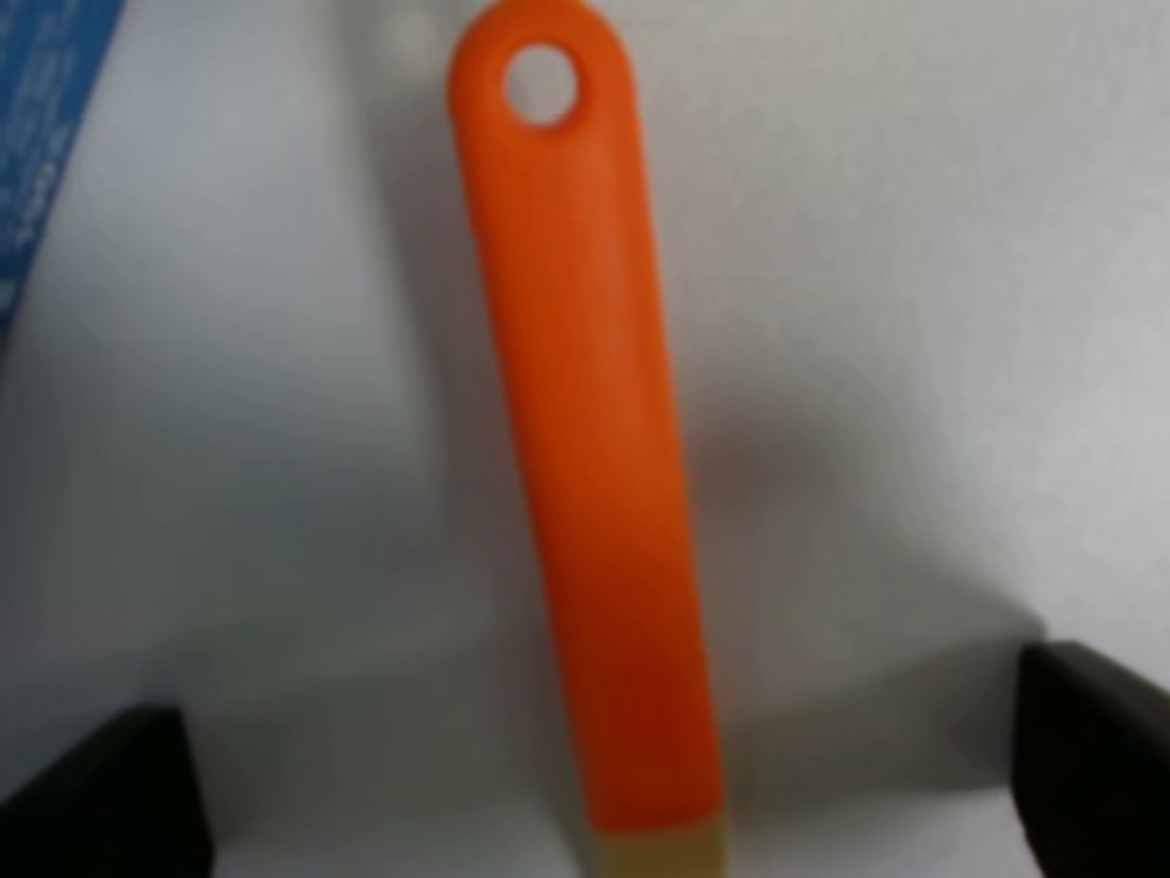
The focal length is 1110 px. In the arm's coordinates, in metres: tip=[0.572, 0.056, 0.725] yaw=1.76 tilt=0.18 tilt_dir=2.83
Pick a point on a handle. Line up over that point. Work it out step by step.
Handle: at (596, 460)
Where the gripper would land: (625, 715)
Gap right in the picture: about -0.005 m
Gap up in the picture: about 0.034 m
Picture right, in the arm's axes = (cos(yaw), sin(yaw)) = (cos(1.76), sin(1.76)) = (-0.188, 0.982)
Picture up, in the arm's axes = (-sin(yaw), cos(yaw)) = (-0.982, -0.188)
Move = gap right * picture right + gap up * picture up = -0.005 * (-0.188, 0.982) + 0.034 * (-0.982, -0.188) = (-0.032, -0.011) m
New position = tip + move = (0.572, 0.056) + (-0.032, -0.011) = (0.540, 0.045) m
Length of the move = sqrt((-0.032)^2 + (-0.011)^2) = 0.034 m
Lined up before moving (within 0.02 m)? 0.034 >= 0.02, so no
